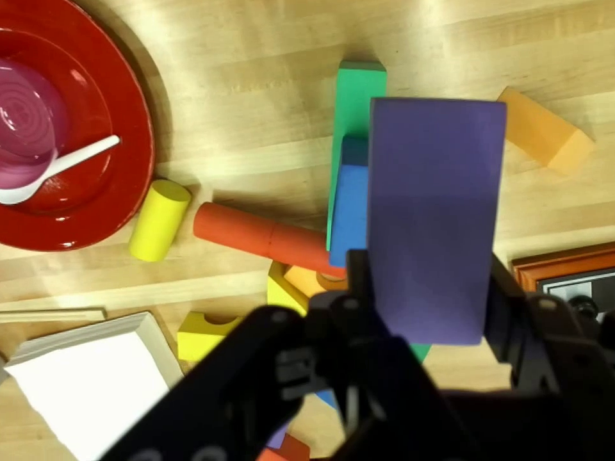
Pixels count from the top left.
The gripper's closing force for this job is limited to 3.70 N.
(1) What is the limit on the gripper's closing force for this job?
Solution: The closing force is limited to 3.70 N.
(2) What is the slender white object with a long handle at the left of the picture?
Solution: A white spoon
(3) What's the range from the camera to the purple block at [435, 212]? Answer in cm. Reply in plain English.
Solution: Somewhere near 13.6 cm.
(4) Kindly provide the distance between the point at [54, 422] and the point at [20, 98]. Answer in cm. Reply in plain English.
Solution: They're about 37.6 cm apart.
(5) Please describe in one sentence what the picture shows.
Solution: A black gripper is positioned by a purple rectangular block above a wooden surface on which colourful blocks, a red dish and other items are scattered.
(6) The point at [27, 292] and the purple block at [435, 212]: distance? Answer in cm. Reply in plain English.
Solution: Roughly 54.7 cm in a straight line.
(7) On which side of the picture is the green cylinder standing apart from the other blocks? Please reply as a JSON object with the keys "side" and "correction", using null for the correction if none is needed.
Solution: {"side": "left", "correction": "The cylinder is yellow, not green."}
